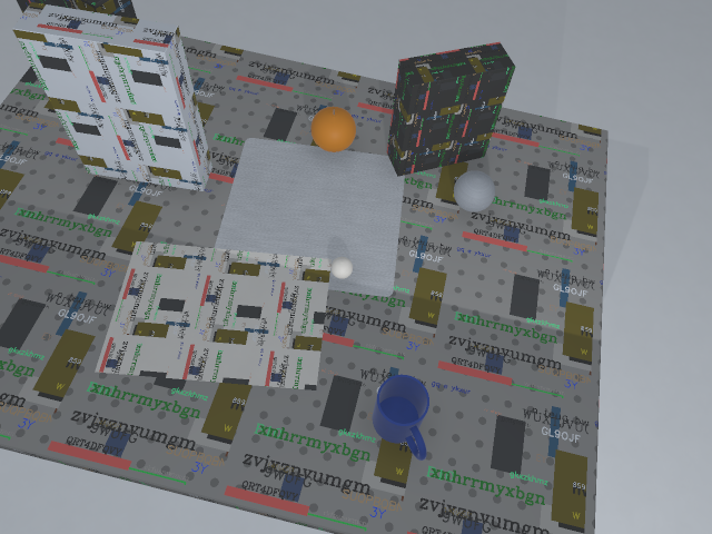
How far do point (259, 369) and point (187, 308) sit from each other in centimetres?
14.3

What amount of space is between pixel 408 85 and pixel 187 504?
1.126m

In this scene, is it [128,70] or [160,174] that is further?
[160,174]

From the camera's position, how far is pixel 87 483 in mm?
1464

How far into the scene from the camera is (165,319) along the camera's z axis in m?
0.860

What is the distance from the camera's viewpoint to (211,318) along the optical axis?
864 millimetres

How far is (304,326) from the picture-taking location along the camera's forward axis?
2.836ft

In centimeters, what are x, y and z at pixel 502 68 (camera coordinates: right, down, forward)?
(21.4, -29.0, 86.7)

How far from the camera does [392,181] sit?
39.63 inches

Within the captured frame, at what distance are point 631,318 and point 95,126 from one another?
1527mm

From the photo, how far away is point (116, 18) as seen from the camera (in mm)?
767

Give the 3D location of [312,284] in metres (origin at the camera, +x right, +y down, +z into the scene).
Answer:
(-0.065, 0.026, 0.900)

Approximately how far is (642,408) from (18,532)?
159.0 centimetres

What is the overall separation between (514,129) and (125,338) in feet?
2.435

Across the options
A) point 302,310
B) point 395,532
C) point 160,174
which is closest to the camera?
point 395,532

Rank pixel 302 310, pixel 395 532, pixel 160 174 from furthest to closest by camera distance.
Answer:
pixel 160 174 → pixel 302 310 → pixel 395 532

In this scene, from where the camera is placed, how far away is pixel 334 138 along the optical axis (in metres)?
0.982

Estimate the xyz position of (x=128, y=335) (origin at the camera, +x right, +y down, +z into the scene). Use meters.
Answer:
(-0.316, 0.095, 0.846)

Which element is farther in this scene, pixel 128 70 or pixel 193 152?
pixel 193 152

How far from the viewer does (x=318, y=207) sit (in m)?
0.972

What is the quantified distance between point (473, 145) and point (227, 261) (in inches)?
17.65

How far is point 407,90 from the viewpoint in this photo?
0.863 m
